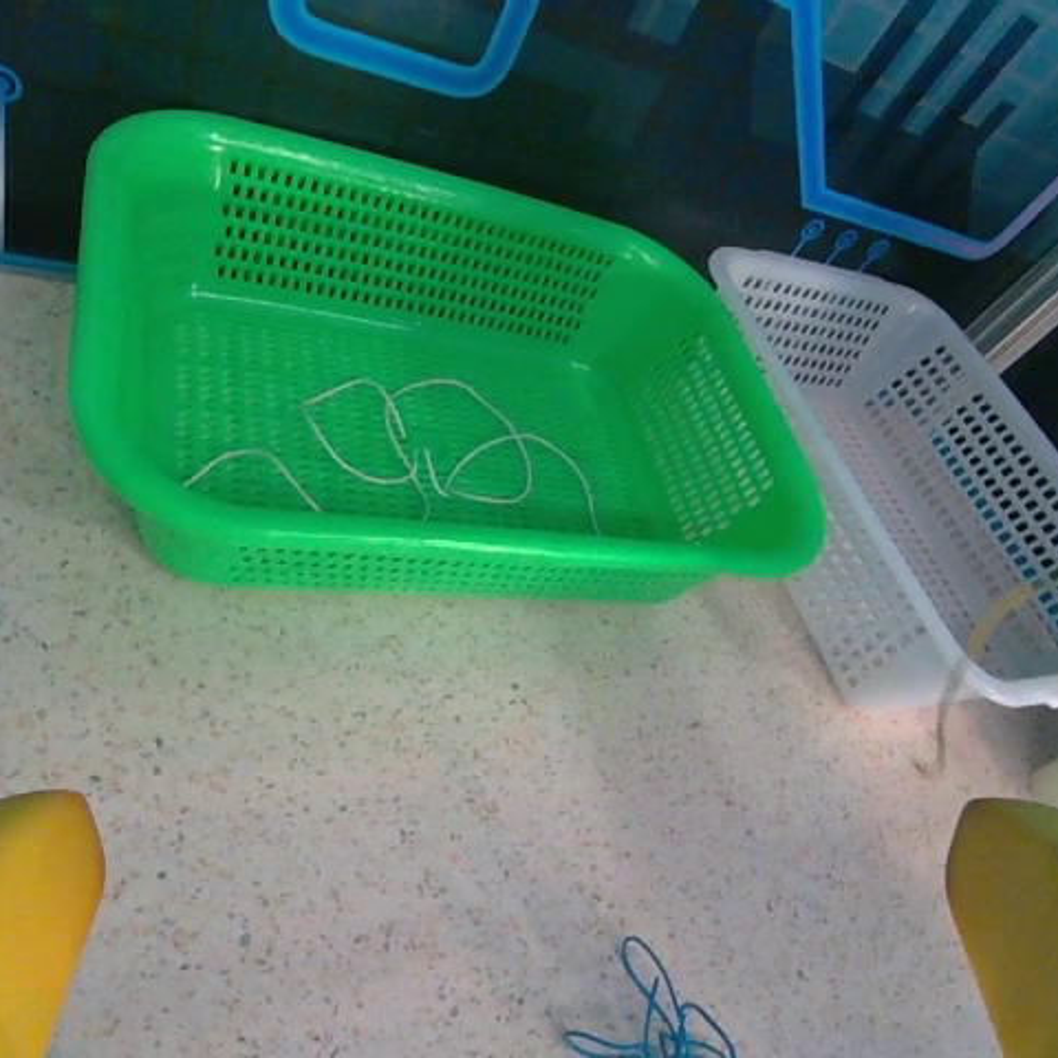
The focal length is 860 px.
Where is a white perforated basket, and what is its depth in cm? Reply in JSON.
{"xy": [957, 508], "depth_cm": 67.1}
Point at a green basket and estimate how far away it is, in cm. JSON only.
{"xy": [267, 265], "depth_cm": 49.4}
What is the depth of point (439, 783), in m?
0.385
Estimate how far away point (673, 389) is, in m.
0.565
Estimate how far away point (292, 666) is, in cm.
38.7
